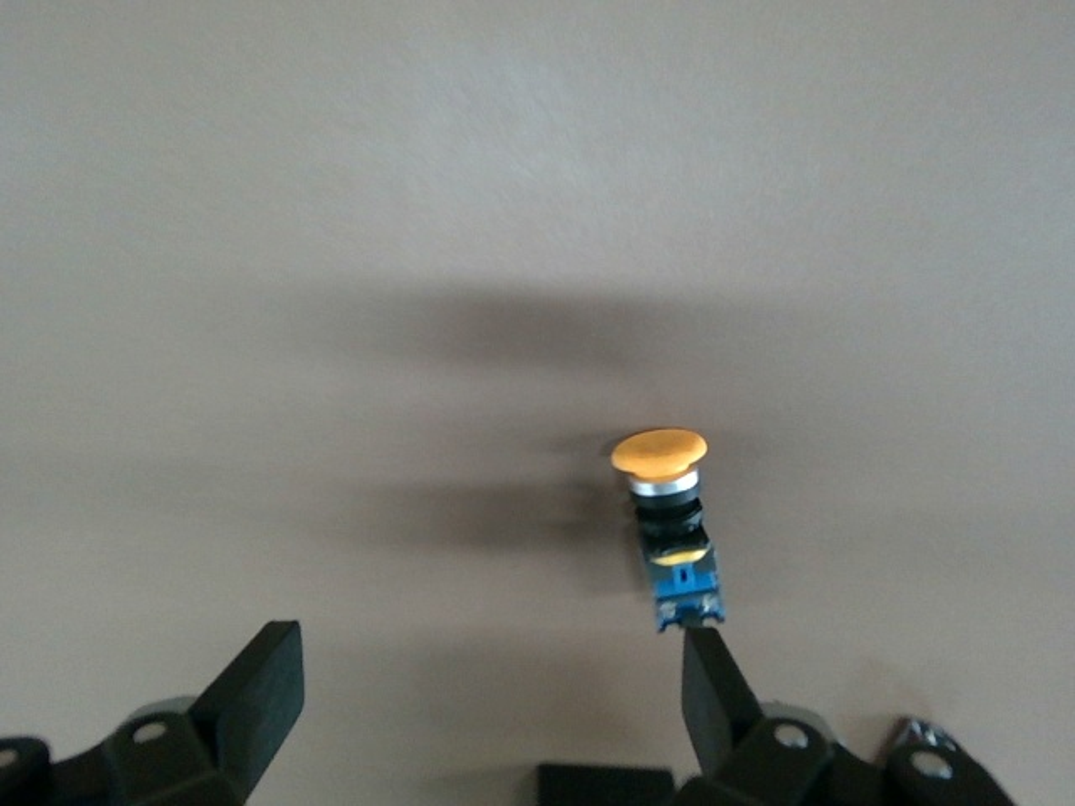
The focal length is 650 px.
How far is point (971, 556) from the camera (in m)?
0.300
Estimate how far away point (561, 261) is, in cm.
26.8
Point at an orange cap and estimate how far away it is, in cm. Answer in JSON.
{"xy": [659, 449], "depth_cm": 26.9}
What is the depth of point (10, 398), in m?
0.286
